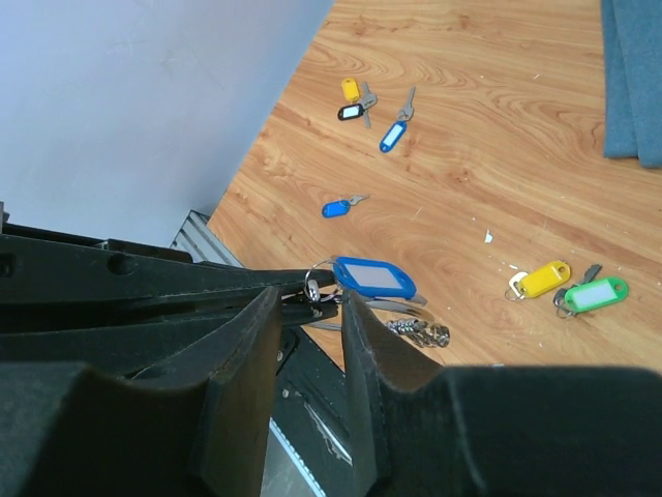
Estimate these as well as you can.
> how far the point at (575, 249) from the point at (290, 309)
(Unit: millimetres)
334 millimetres.
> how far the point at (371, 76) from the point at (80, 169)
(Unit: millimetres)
495 millimetres.
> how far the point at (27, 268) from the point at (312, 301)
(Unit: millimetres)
96 millimetres.
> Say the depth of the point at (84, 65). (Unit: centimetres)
59.5 centimetres.
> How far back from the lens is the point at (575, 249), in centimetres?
37.8 centimetres.
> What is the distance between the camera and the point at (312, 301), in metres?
0.159 metres.
